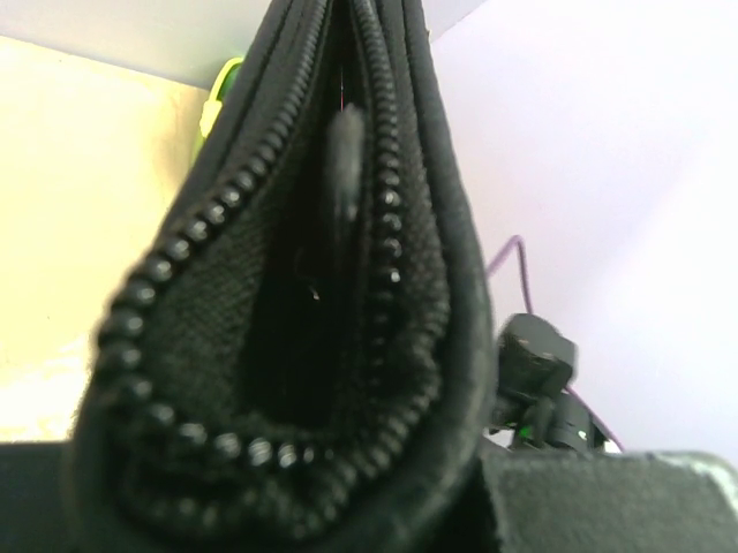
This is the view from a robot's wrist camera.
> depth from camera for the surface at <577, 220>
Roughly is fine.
0.74 m
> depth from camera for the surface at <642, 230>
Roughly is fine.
0.69 m
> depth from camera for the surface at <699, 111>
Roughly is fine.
0.63 m
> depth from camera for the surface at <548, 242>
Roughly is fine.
0.77 m
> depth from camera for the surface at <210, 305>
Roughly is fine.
0.06 m
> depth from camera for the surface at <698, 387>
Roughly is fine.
0.67 m
